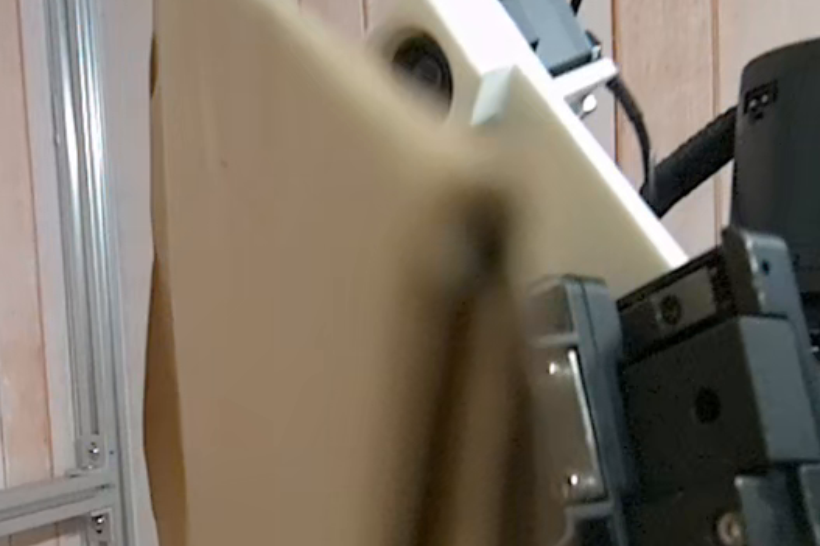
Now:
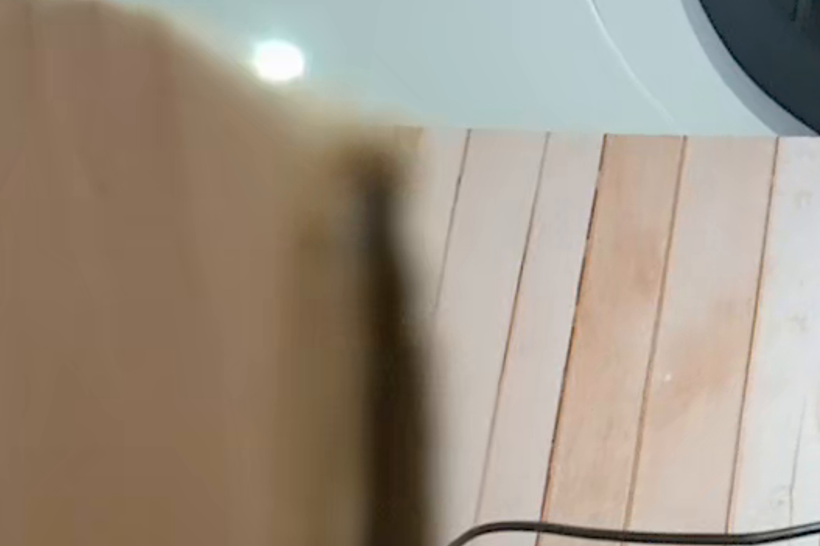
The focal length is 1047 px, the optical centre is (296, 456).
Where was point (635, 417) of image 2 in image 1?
out of view
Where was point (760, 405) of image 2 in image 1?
out of view
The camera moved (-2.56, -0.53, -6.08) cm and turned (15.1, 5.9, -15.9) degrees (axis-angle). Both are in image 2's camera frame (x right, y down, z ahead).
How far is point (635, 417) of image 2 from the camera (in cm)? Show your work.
In image 1: out of view, so can't triangulate
Estimated depth ≈ 83.8 cm
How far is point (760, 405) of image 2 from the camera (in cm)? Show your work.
In image 1: out of view, so can't triangulate
Estimated depth ≈ 80.8 cm
